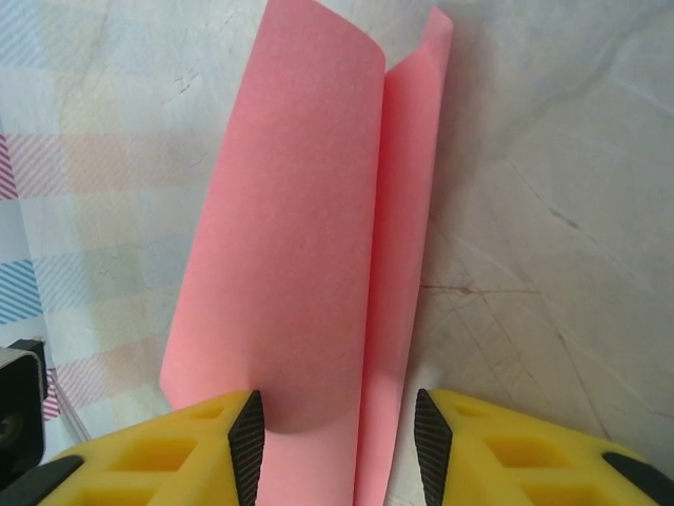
### Which is farther away in this picture, the spot at pixel (78, 391) or the spot at pixel (336, 272)?
the spot at pixel (78, 391)

### Camera distance of the spot at pixel (316, 20)?
about 7.5cm

### For this image, determine the depth of the spot at pixel (39, 363).
about 13.0cm

### Seen from the camera, which is farther off, the spot at pixel (506, 306) or the spot at pixel (104, 235)?
the spot at pixel (104, 235)

### Estimate, in the real 3D scene, the distance from the spot at pixel (336, 272) to the spot at pixel (39, 363).
about 10.9cm

